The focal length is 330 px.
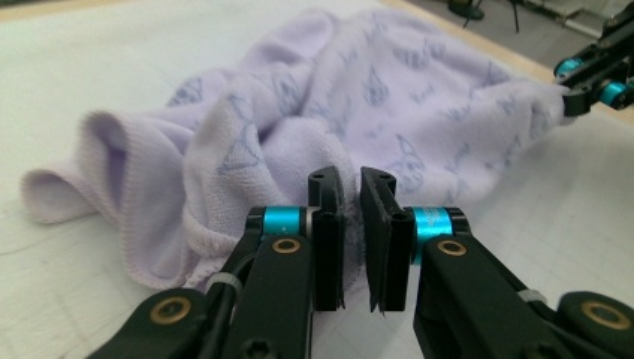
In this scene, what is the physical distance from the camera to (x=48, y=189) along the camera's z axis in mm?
164

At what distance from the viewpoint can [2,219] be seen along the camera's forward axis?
15.9cm

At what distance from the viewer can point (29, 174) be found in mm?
156

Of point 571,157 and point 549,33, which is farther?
point 549,33

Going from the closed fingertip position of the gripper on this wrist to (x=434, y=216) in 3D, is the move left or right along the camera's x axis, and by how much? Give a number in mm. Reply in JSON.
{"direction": "right", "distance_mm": 20}

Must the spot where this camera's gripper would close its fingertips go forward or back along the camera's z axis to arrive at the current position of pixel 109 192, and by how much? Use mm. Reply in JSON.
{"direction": "forward", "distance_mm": 24}

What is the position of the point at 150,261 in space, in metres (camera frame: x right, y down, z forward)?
(-0.068, 0.033, 0.132)

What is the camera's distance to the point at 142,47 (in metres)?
0.279

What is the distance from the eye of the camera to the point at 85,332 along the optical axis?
13.3 cm

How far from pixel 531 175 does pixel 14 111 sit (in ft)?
1.204

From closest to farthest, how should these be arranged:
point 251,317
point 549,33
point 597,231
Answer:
point 251,317 → point 597,231 → point 549,33

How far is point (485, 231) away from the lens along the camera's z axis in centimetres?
20.7

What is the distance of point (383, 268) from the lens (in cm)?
8.0

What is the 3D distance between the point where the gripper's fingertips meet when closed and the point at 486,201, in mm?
155

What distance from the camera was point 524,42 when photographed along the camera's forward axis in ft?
7.133

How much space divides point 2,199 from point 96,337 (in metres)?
0.096

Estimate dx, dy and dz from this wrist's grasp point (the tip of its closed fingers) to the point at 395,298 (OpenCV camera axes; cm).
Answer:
(1.0, 2.2, -3.2)

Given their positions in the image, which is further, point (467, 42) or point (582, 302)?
point (467, 42)

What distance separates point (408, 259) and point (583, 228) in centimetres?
21.8

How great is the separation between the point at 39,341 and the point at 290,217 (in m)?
0.127

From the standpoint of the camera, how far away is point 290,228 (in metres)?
0.082

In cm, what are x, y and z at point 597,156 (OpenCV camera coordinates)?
(24.9, -2.1, 28.6)

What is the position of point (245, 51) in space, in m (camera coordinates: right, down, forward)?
(-0.066, -0.119, 0.301)

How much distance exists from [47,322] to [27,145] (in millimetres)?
114

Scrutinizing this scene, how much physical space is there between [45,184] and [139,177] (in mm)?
82

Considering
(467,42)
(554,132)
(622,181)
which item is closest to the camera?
(622,181)

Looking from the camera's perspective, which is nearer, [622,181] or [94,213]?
[94,213]
